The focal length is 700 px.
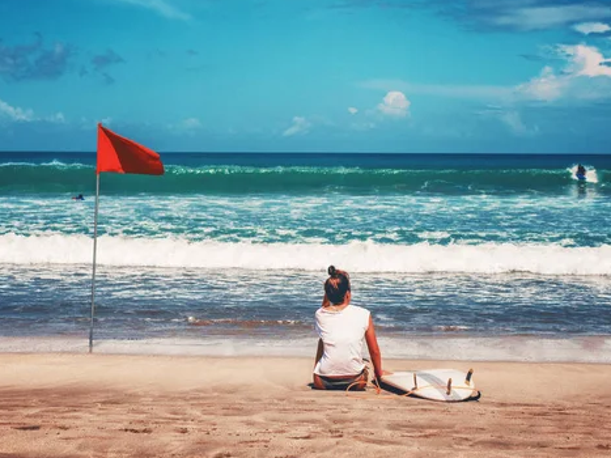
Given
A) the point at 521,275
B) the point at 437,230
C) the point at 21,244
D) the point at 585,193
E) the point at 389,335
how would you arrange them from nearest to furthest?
the point at 389,335
the point at 521,275
the point at 21,244
the point at 437,230
the point at 585,193

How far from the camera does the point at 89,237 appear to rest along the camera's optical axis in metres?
17.5

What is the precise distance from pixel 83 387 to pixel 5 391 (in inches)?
24.4

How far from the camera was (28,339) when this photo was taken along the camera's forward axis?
27.2ft

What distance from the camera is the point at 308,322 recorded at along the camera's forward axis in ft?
30.0

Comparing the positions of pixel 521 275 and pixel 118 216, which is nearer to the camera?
pixel 521 275

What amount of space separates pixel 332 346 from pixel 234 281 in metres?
6.53

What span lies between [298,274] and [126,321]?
178 inches

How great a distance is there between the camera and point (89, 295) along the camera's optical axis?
35.8ft

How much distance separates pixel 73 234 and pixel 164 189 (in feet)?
54.7

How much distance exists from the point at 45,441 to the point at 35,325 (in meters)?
4.89

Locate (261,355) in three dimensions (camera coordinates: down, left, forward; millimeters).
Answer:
(1385, 486, 7650)

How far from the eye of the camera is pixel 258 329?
8.88m

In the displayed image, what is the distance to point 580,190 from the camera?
1375 inches

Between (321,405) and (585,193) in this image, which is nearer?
(321,405)

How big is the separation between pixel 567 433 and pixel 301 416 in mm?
1899

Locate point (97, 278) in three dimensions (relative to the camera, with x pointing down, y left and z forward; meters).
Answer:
(0.88, 3.71, 12.60)

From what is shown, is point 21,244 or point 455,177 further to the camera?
point 455,177

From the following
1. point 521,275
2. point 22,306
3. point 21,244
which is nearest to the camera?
point 22,306

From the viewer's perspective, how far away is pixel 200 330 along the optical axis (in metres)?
8.83

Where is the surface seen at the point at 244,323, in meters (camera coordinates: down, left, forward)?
(1.24, 0.80, 9.12)

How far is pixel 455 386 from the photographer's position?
5.72m

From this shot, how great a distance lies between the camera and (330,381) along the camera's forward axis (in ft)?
19.6
